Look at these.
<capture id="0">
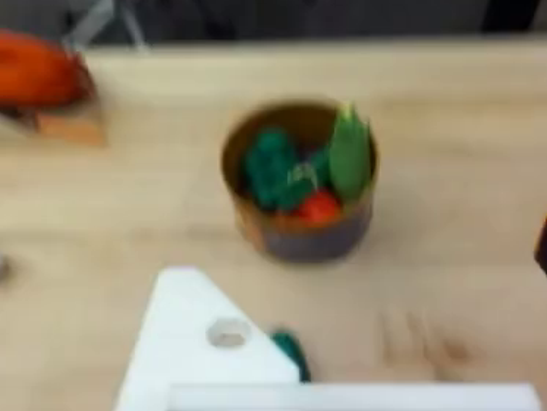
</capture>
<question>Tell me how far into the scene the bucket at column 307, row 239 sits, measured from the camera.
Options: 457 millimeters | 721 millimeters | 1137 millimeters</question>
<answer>457 millimeters</answer>
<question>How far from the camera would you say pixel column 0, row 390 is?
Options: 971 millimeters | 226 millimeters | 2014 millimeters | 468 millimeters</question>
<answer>468 millimeters</answer>
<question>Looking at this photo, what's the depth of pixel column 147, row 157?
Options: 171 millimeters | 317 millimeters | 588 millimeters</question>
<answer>588 millimeters</answer>
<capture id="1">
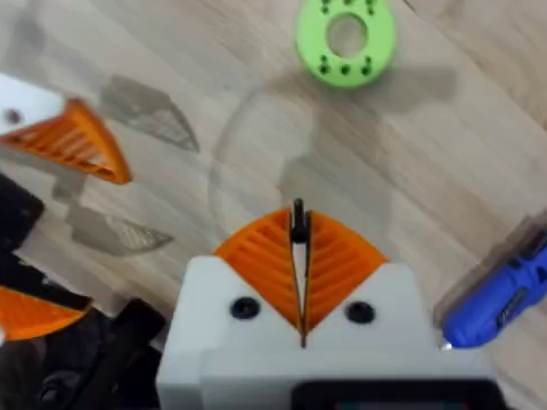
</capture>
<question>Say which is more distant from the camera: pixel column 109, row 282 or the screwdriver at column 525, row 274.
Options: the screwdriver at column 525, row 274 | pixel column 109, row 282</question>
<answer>pixel column 109, row 282</answer>
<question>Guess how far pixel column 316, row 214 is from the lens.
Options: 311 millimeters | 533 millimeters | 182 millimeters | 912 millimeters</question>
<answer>182 millimeters</answer>
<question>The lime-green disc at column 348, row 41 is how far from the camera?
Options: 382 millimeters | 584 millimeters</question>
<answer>382 millimeters</answer>
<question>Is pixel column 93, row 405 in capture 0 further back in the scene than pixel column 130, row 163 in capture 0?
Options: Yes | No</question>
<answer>No</answer>
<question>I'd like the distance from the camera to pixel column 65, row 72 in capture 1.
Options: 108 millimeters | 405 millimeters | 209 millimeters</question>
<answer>405 millimeters</answer>
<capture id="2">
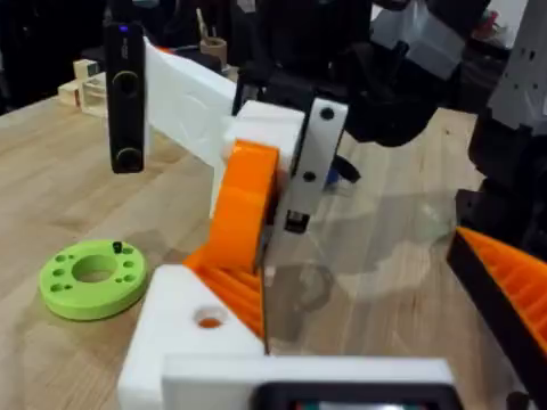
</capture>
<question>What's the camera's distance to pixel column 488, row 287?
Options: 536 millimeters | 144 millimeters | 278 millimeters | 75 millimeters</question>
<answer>144 millimeters</answer>
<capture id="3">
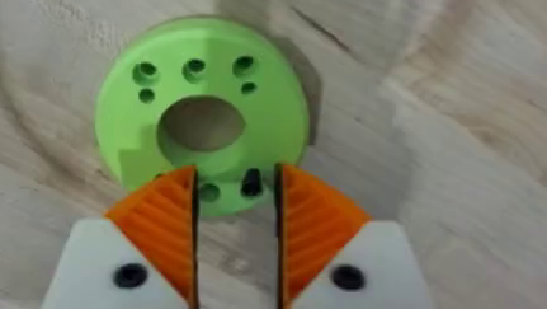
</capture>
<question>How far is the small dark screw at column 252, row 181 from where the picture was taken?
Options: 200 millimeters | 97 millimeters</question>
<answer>200 millimeters</answer>
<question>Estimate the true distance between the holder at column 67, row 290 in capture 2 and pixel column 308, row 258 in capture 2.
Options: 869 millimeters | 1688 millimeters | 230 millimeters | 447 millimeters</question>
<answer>230 millimeters</answer>
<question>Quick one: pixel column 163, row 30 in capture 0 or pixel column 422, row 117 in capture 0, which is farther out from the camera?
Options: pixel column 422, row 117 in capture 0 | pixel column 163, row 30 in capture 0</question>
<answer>pixel column 163, row 30 in capture 0</answer>
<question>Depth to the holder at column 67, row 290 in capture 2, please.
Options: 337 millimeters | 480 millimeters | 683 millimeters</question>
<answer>337 millimeters</answer>
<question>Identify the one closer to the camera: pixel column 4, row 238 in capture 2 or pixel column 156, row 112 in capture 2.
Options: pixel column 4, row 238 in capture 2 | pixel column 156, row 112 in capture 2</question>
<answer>pixel column 156, row 112 in capture 2</answer>
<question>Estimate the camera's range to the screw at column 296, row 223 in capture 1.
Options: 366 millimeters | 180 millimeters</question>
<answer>180 millimeters</answer>
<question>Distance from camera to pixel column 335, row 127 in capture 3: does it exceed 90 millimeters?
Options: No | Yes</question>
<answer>Yes</answer>
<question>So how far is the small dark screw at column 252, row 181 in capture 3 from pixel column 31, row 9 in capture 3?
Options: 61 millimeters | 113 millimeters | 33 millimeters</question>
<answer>113 millimeters</answer>
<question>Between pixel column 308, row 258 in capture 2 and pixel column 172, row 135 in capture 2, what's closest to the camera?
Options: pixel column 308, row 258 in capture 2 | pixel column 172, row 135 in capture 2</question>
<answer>pixel column 172, row 135 in capture 2</answer>
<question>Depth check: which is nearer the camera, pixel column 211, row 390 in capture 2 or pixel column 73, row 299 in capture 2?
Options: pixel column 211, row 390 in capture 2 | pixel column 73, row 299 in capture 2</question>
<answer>pixel column 211, row 390 in capture 2</answer>
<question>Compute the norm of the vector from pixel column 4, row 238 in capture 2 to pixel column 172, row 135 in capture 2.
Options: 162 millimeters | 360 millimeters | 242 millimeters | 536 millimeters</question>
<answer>242 millimeters</answer>
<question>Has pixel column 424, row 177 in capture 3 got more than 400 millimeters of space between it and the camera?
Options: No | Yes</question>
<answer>No</answer>
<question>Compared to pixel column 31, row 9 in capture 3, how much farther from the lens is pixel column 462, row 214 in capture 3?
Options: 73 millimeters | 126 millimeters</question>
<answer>73 millimeters</answer>
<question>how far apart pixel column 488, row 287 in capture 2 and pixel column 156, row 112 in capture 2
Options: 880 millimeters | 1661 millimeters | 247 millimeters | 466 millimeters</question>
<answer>247 millimeters</answer>
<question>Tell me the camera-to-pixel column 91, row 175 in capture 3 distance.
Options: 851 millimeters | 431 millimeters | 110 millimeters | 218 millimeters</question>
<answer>218 millimeters</answer>
